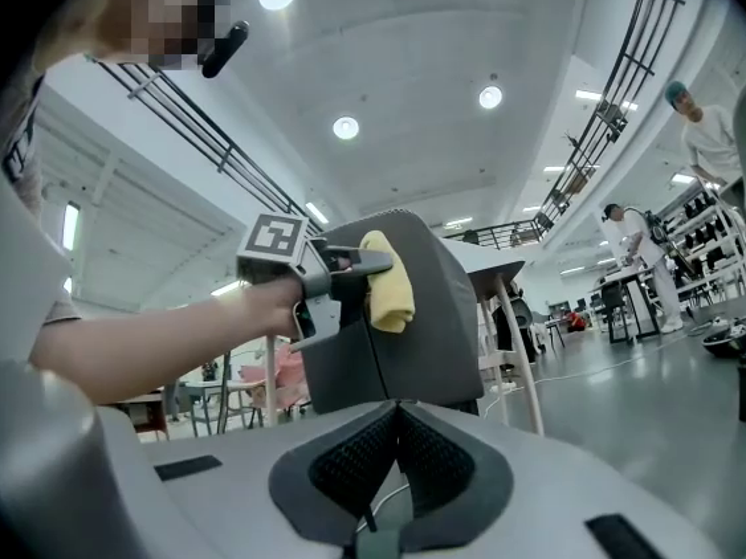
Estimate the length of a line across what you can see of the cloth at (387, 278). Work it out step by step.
True size ~ 16.4 cm
Endpoints: (381, 231), (394, 333)
Size in pixels = sqrt((394 - 381)**2 + (333 - 231)**2) = 103 px
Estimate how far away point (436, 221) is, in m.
8.976
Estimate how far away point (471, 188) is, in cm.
711.6
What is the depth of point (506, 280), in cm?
73.6
